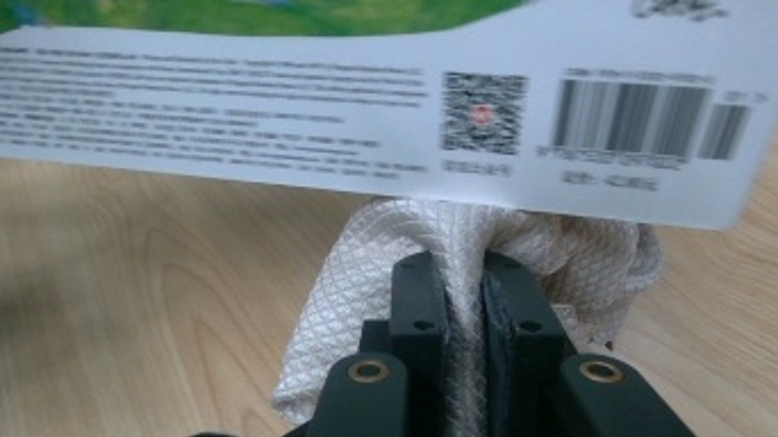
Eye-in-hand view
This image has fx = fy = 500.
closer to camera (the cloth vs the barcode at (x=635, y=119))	The barcode
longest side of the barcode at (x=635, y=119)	1 inch
